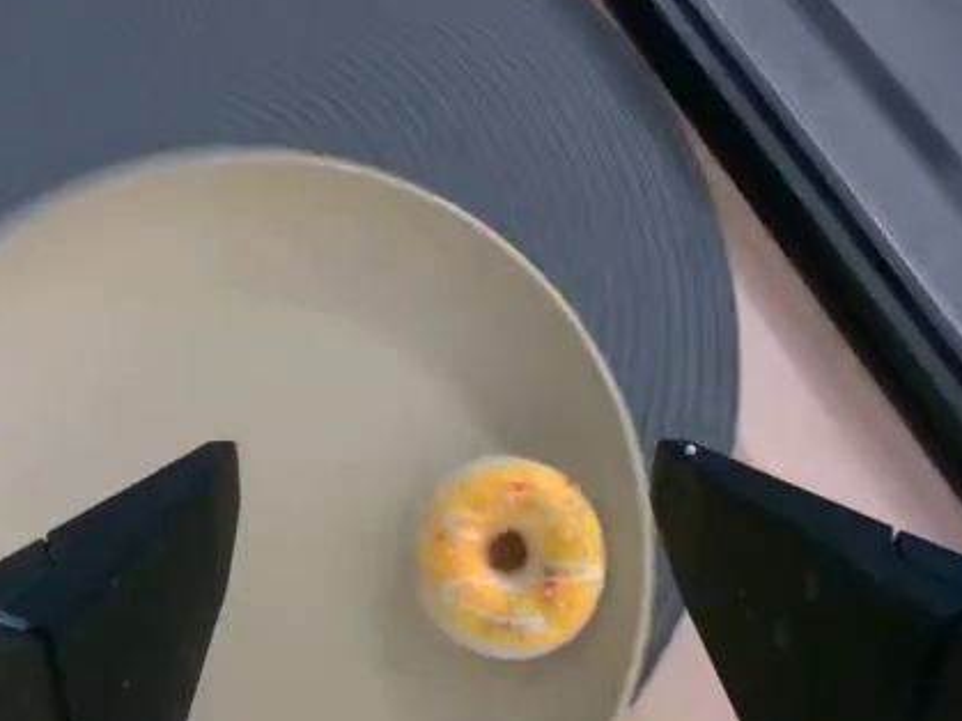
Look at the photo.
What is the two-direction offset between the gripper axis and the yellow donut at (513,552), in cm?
Move the gripper 2.0 cm to the right and 6.0 cm down.

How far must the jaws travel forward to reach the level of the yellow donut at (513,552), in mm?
67 mm in the pointing direction.

